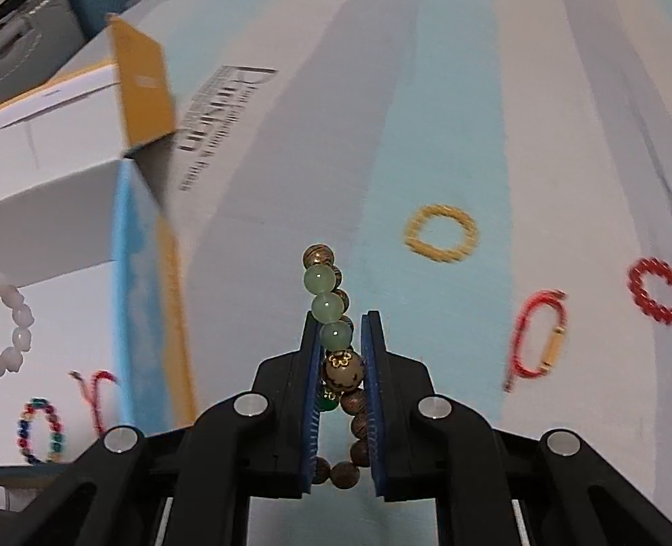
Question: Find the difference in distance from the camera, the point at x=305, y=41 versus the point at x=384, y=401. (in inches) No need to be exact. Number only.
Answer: 21

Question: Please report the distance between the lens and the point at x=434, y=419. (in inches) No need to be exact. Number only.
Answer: 3

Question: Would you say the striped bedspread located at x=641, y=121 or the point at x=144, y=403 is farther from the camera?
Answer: striped bedspread located at x=641, y=121

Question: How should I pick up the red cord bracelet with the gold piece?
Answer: Pinch it gently by the cord or the gold piece and lift straight up so it doesn't drag on the fabric.

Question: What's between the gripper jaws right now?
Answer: A brown and green beaded bracelet

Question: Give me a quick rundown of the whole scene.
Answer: A two-jaw gripper is over a striped fabric surface in pale blue, grey and off-white, with a beaded bracelet between its jaws. A yellow bracelet, a red cord one with a gold piece and a red beaded one lie to the right. On the left is an open box with a white interior and more bracelets inside.

